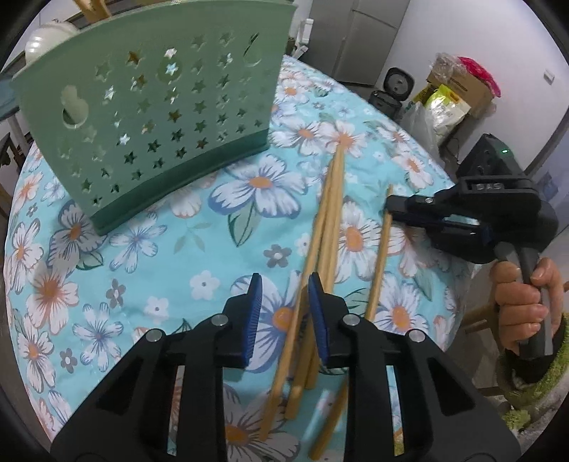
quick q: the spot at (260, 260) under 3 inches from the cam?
No

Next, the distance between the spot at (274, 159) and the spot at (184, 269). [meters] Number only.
0.124

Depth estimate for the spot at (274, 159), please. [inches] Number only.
7.7

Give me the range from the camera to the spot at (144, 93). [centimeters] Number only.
8.8

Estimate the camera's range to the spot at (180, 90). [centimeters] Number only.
10.5

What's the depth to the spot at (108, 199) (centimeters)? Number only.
12.0

